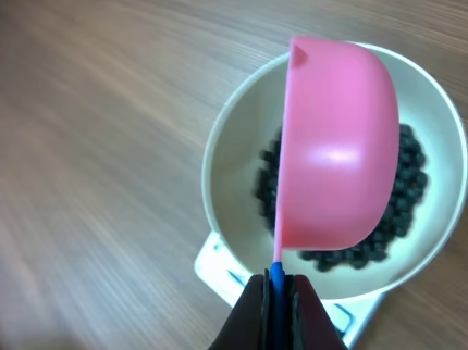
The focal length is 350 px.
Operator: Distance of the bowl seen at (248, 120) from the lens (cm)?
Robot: Maybe 27.1 cm.
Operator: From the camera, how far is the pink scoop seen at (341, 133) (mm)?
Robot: Roughly 88 mm.
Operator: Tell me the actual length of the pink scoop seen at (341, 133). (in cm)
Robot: That's around 5.9 cm.
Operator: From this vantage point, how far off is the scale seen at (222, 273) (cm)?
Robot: It's about 32.0 cm away.
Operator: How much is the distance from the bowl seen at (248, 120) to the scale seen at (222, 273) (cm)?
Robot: Around 14.4 cm.
